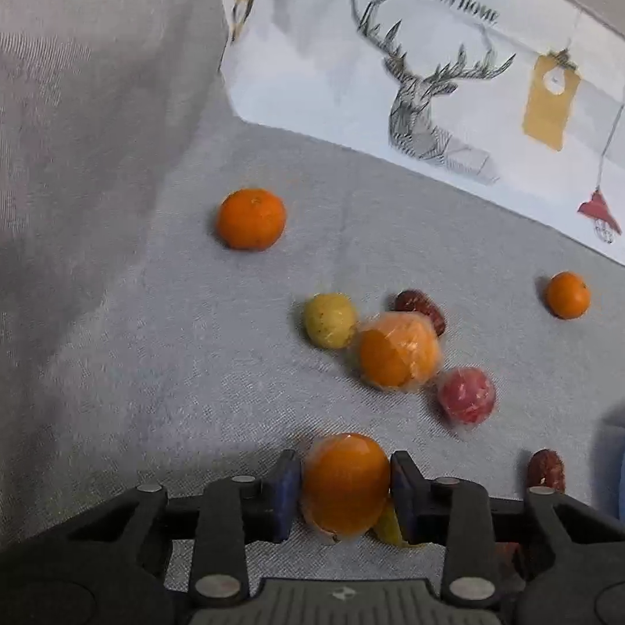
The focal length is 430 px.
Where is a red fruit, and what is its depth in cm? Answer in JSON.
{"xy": [465, 390], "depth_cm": 21.2}
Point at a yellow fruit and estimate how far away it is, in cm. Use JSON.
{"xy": [329, 317], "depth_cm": 20.5}
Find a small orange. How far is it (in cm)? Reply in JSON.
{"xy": [252, 215], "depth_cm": 22.0}
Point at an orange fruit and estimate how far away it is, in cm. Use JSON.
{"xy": [565, 293], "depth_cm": 30.8}
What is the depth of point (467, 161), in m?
0.385
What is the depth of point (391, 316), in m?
0.207
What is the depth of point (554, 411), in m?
0.261
